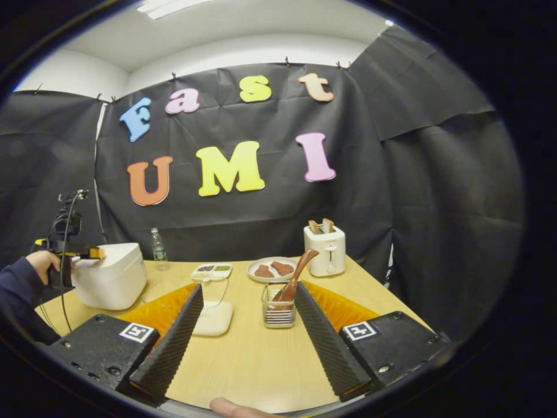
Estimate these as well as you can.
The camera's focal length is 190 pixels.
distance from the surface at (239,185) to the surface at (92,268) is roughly 0.793 meters
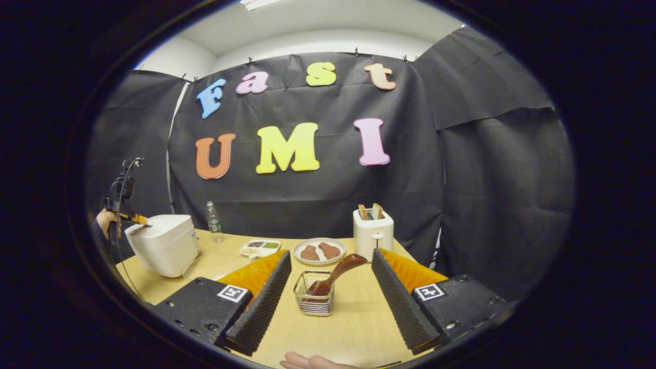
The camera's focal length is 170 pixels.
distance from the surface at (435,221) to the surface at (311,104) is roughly 1.096 meters
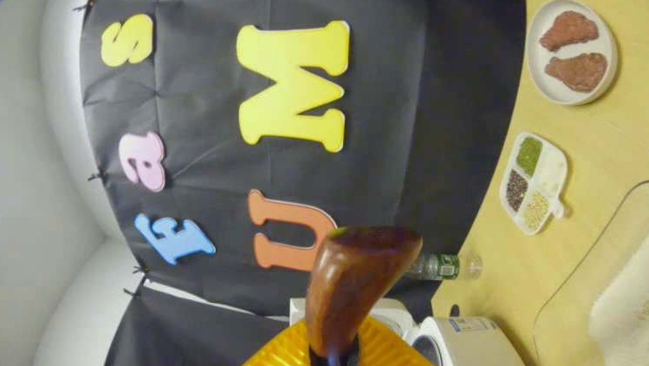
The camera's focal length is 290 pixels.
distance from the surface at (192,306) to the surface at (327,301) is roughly 1.141 meters
